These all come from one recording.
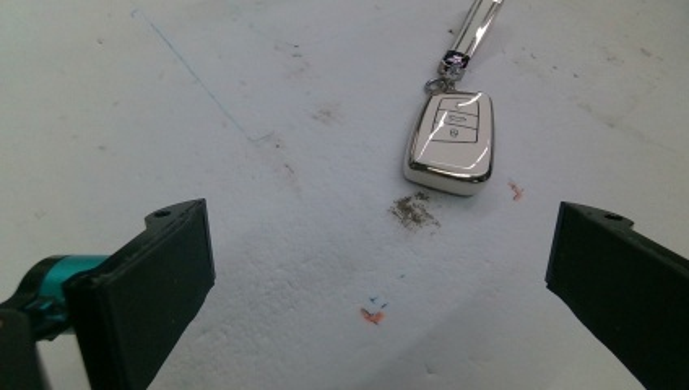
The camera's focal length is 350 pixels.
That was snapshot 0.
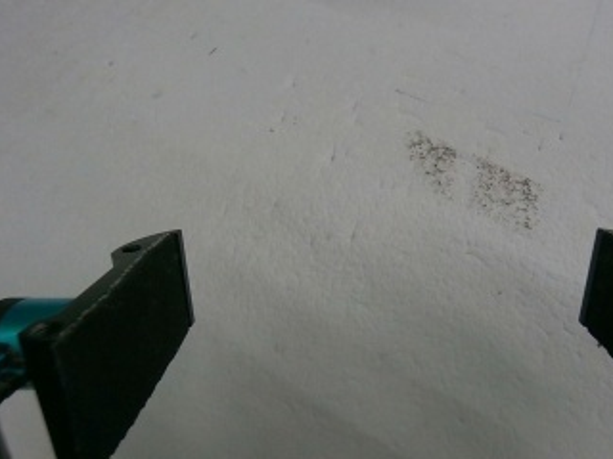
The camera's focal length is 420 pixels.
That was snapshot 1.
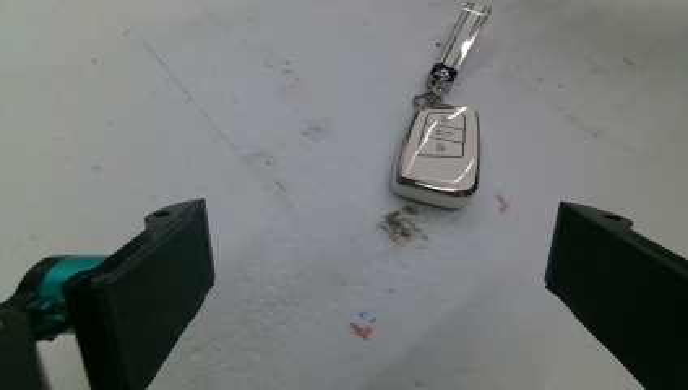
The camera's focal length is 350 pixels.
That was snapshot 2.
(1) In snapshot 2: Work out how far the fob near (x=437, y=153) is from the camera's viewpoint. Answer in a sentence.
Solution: The camera's distance to the fob near (x=437, y=153) comes out to 17.6 centimetres.
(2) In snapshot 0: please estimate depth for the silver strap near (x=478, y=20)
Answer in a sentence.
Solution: The distance between the lens and the silver strap near (x=478, y=20) is 23.3 centimetres.
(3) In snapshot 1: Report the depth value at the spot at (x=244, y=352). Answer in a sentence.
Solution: The camera depth at the spot at (x=244, y=352) is 12.4 centimetres.
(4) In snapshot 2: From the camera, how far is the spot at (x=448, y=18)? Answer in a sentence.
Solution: From the lens, the spot at (x=448, y=18) is about 28.0 centimetres away.
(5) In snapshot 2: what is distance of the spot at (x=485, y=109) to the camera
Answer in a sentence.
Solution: The z-distance from the camera to the spot at (x=485, y=109) is 22.2 centimetres.
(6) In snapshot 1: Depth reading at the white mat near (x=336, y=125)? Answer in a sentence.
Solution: The white mat near (x=336, y=125) is at a depth of 16.2 centimetres.
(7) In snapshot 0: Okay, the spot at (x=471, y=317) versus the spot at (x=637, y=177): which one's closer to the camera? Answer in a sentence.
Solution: When the spot at (x=471, y=317) and the spot at (x=637, y=177) are compared by distance to the camera, the closer is the spot at (x=471, y=317).
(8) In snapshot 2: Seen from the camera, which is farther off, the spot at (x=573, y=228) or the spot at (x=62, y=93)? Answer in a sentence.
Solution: Of the spot at (x=573, y=228) and the spot at (x=62, y=93), the camera is farther from the spot at (x=62, y=93).
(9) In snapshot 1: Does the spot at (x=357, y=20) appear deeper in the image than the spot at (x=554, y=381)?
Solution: Yes.
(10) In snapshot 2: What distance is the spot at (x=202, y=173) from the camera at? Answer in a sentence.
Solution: The spot at (x=202, y=173) has a depth from the camera of 17.8 centimetres.
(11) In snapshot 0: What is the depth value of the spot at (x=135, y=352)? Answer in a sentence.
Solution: Along the camera's viewing axis, the spot at (x=135, y=352) is 6.1 centimetres out.
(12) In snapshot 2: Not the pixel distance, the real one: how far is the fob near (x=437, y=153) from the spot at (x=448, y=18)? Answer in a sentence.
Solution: The spot at (x=448, y=18) lies at a distance from the fob near (x=437, y=153) of about 16.3 centimetres.
